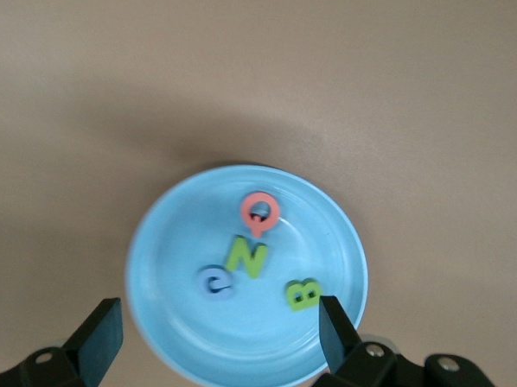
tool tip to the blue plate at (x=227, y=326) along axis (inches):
4.9
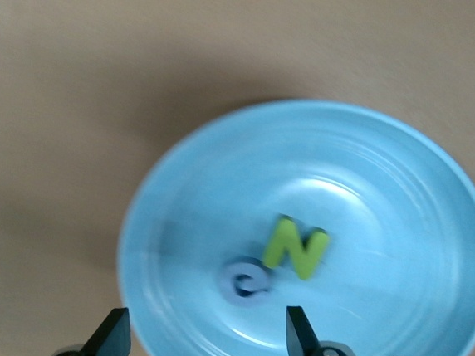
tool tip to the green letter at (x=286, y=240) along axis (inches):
0.9
